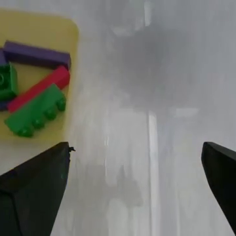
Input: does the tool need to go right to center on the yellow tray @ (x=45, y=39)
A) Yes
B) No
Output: B
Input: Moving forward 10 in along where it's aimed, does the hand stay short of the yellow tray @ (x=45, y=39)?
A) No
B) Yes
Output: A
